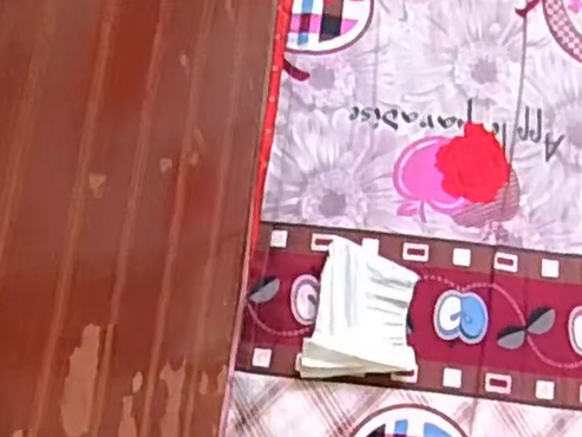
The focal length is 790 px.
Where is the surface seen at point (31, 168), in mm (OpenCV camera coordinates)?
(-175, -34, 535)

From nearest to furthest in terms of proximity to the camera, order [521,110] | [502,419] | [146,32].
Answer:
[146,32] < [502,419] < [521,110]

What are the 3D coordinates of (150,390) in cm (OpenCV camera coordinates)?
(-11.5, 14.1, 64.8)

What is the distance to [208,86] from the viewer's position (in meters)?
0.744

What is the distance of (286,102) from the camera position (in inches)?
35.45

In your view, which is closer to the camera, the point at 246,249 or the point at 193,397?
the point at 193,397

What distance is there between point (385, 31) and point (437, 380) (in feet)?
1.340

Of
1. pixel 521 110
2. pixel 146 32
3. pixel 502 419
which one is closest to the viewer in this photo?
pixel 146 32

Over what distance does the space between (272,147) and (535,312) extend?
34.0 centimetres

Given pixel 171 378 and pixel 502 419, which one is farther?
pixel 502 419

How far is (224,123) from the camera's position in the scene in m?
0.769

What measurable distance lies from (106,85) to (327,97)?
1.137 ft

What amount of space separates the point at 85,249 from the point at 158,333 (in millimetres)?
116

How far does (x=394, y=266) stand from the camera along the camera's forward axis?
2.788 feet

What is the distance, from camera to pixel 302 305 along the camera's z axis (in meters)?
0.834

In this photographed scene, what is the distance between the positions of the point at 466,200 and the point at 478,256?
6.5 centimetres

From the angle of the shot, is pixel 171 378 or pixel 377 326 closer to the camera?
pixel 171 378

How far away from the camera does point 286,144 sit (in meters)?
0.888

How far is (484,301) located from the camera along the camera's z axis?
2.752 ft

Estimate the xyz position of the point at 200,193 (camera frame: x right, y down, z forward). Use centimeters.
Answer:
(-8.3, -2.3, 72.1)

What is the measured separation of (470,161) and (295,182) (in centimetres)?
19.9

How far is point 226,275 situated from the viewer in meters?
0.772

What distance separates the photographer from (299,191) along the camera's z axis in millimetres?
874
